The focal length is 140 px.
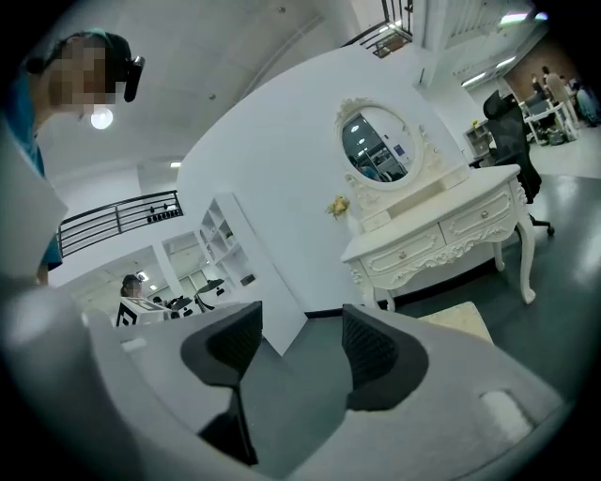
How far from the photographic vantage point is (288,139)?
1095 millimetres

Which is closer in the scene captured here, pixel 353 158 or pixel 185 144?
pixel 353 158

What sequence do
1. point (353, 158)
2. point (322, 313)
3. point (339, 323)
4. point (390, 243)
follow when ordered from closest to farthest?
point (390, 243)
point (353, 158)
point (339, 323)
point (322, 313)

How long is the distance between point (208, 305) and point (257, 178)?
2.20 metres

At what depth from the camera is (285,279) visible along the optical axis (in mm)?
1673

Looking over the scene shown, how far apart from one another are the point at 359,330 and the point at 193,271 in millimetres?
5997

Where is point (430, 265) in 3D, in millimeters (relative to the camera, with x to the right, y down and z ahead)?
(601, 118, 514)

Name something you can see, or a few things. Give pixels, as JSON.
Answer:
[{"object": "oval mirror", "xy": [377, 143]}, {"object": "stool", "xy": [462, 322]}]

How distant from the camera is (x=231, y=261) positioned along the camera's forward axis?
200.1 centimetres

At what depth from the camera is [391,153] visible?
2.535 feet

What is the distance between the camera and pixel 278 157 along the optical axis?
1204 mm

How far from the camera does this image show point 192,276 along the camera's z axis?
14.784 ft

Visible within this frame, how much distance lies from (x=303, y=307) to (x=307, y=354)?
57.0 cm

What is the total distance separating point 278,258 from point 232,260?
86.7 centimetres

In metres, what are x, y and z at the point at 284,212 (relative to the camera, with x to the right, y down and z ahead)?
(-0.155, -0.265, 1.370)

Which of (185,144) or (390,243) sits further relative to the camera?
(185,144)

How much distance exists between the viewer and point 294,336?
59.99 inches

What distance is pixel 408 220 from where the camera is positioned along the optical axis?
2.050 ft
